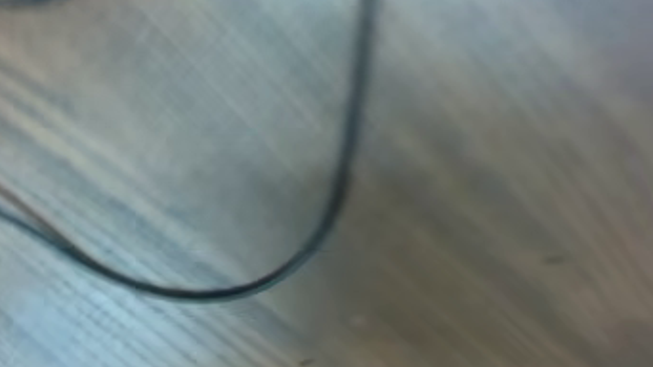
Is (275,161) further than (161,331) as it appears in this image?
No

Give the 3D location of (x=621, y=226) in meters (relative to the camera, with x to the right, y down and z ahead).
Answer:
(0.120, 0.018, 0.269)

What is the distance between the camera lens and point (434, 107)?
0.26 meters

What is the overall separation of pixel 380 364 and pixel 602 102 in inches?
5.74

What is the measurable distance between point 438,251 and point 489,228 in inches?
0.92

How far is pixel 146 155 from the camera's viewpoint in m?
0.28

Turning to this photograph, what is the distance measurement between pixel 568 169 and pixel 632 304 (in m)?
0.07

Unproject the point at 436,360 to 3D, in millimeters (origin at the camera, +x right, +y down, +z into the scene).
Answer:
(50, 82, 289)

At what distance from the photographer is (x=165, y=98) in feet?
0.89

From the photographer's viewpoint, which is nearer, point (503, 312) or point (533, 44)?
point (533, 44)

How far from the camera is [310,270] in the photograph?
28.3 cm

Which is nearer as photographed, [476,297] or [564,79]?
[564,79]

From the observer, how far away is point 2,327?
0.989 ft

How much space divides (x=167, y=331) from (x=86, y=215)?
6.9 cm

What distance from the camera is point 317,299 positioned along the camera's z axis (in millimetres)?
286

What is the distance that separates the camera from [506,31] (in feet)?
0.84

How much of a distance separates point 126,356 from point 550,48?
0.24m

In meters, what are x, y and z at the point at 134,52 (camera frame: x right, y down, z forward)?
(-0.084, -0.057, 0.266)

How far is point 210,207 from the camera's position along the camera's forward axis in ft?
0.92

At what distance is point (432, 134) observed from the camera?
26.6cm

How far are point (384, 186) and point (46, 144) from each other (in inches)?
6.16
